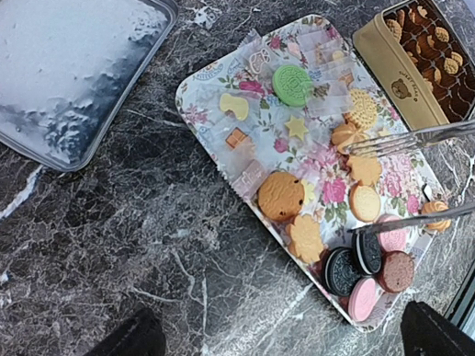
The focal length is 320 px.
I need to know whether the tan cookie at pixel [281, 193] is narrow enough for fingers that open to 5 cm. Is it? Yes
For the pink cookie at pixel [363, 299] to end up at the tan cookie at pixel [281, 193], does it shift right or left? left
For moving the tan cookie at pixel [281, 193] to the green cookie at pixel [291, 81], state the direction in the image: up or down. up
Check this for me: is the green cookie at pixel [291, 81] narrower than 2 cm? No
